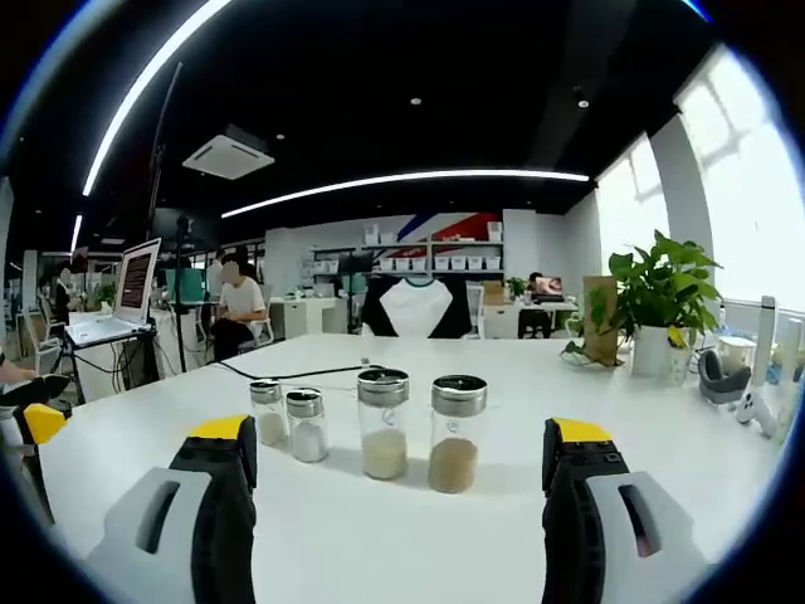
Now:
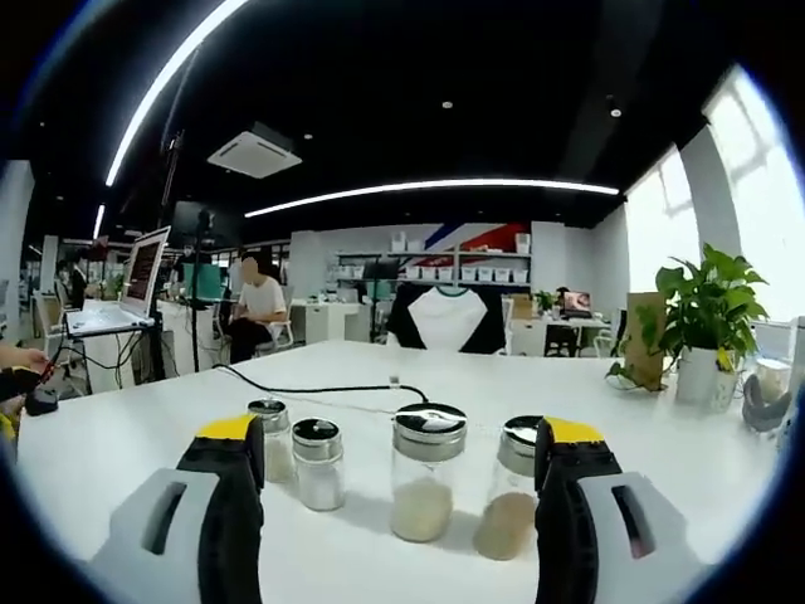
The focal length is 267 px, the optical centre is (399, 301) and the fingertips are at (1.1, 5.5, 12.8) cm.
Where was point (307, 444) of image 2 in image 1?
[297, 404]
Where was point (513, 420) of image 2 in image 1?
[446, 380]
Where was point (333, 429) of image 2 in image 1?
[317, 395]
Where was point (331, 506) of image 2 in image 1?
[316, 458]
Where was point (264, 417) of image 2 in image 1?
[263, 391]
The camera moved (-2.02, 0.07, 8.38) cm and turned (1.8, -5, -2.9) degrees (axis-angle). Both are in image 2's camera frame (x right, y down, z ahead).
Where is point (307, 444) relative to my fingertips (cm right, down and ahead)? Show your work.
Same point in image 1: (297, 404)
Lens distortion: too large to triangulate
Estimated depth ≈ 18.8 cm
Right of the camera ≈ -7.6 cm
Down from the camera ≈ 11.8 cm
From the fingertips = (right, down, depth) − fingertips = (-7.6, 11.8, 18.8) − (1.1, 5.5, 12.8) = (-8.7, 6.3, 6.0) cm
Between the fingers? no
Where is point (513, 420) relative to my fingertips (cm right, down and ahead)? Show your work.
Same point in image 1: (446, 380)
Lens distortion: too large to triangulate
Estimated depth ≈ 16.5 cm
Right of the camera ≈ 8.2 cm
Down from the camera ≈ 8.6 cm
From the fingertips = (right, down, depth) − fingertips = (8.2, 8.6, 16.5) − (1.1, 5.5, 12.8) = (7.1, 3.1, 3.7) cm
Between the fingers? no
